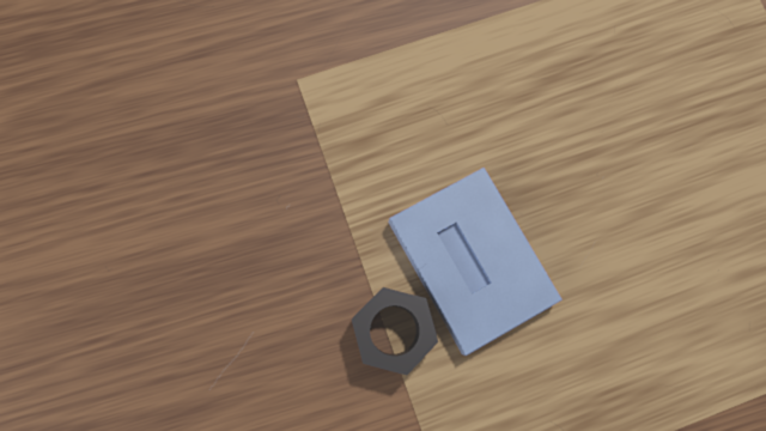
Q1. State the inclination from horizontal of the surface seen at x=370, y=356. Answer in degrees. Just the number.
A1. 0

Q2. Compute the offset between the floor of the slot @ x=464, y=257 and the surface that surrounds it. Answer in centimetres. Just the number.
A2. 0.4

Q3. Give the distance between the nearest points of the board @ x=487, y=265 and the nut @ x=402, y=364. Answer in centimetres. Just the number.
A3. 0.4

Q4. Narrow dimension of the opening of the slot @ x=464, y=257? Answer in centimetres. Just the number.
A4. 1.2

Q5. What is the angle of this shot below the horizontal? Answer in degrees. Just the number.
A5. 80

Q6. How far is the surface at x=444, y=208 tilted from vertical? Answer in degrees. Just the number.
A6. 90

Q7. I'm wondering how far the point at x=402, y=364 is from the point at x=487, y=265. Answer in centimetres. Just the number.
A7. 6.7

